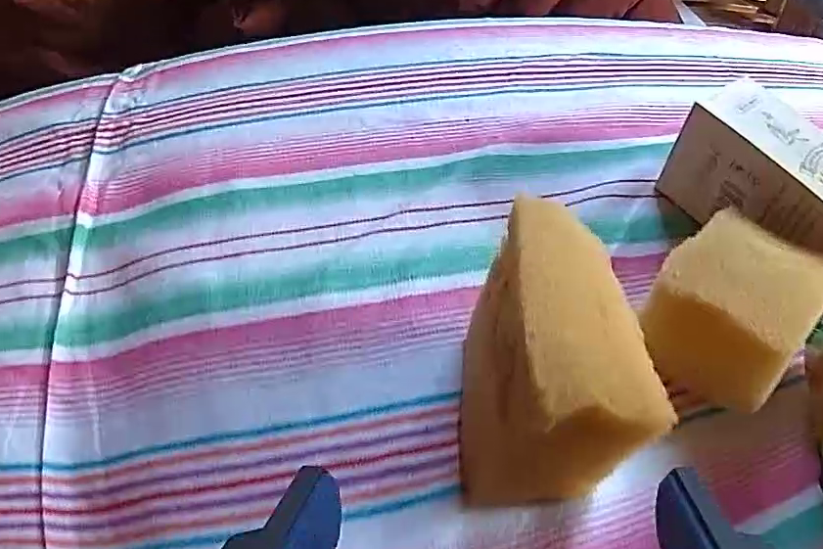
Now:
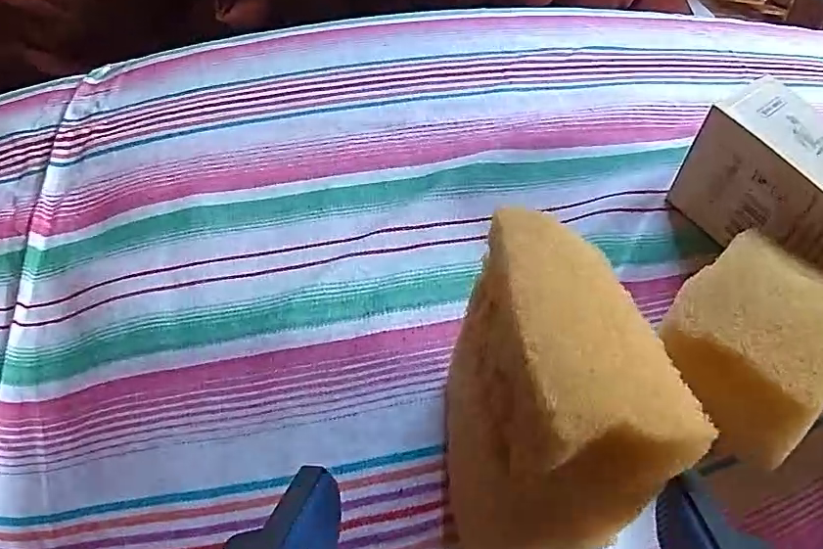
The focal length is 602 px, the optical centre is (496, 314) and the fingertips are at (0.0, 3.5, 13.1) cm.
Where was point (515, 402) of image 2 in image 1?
[516, 372]
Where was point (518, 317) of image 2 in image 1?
[521, 299]
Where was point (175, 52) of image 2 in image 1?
[205, 54]
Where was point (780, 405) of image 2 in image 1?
[757, 352]
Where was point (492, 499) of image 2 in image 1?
[498, 446]
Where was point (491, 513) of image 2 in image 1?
[498, 458]
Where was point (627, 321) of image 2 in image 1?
[612, 303]
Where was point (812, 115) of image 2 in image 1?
[786, 112]
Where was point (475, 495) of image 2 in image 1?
[484, 441]
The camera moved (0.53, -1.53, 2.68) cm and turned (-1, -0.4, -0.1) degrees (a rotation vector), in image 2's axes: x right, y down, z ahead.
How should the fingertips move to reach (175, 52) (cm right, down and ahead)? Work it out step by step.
In image 1: (205, 54)
Lens distortion: too large to triangulate
Depth ≈ 25.0 cm
Right of the camera ≈ -16.1 cm
Down from the camera ≈ -13.1 cm
Offset = (right, down, depth) - fingertips = (-16.1, -13.1, 25.0) - (0.0, 3.5, 13.1) = (-16.1, -16.6, 11.9) cm
Between the fingers? no
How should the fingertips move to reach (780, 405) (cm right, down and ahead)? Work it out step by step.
In image 1: (757, 352)
Lens distortion: too large to triangulate
Depth ≈ 14.8 cm
Right of the camera ≈ 7.6 cm
Down from the camera ≈ 2.5 cm
Offset = (right, down, depth) - fingertips = (7.6, 2.5, 14.8) - (0.0, 3.5, 13.1) = (7.6, -1.0, 1.7) cm
Between the fingers? no
